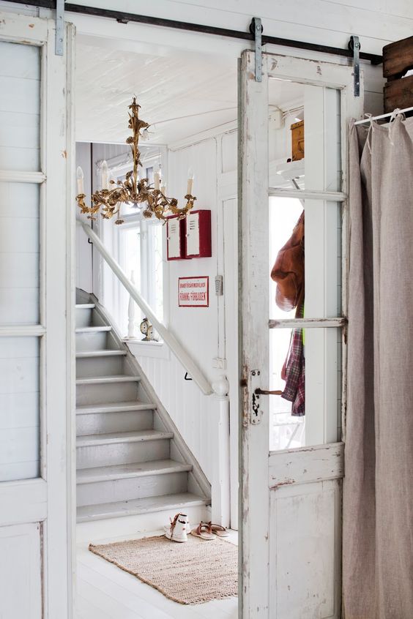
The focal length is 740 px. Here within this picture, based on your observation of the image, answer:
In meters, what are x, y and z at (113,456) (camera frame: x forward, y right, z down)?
(5.15, -0.65, 1.02)

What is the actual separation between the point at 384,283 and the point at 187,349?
259cm

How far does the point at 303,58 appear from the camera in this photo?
9.62ft

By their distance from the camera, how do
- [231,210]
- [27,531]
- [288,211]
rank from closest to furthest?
[27,531], [288,211], [231,210]

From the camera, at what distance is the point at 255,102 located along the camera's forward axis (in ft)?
9.02

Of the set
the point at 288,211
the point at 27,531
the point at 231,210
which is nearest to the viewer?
the point at 27,531

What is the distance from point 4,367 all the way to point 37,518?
503mm

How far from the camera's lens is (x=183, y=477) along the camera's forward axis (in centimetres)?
507

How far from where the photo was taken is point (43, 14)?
244 cm

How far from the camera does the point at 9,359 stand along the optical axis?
240cm

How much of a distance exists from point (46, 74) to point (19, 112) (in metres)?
0.15

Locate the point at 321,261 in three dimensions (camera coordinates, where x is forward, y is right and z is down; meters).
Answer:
(2.97, 0.46, -0.19)

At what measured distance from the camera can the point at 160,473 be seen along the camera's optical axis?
16.3 feet

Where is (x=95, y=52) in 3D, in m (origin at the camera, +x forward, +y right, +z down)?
(3.41, -0.51, -1.19)

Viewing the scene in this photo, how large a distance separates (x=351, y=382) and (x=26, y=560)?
1363mm

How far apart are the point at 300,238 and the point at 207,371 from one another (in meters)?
2.21

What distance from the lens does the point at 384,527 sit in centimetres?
277

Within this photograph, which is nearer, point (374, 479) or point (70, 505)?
point (70, 505)

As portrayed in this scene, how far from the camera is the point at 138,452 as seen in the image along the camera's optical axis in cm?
524

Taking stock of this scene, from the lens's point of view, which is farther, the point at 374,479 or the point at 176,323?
the point at 176,323

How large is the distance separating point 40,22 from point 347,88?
4.11ft

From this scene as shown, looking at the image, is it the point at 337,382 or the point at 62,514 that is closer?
the point at 62,514

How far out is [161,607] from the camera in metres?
3.47
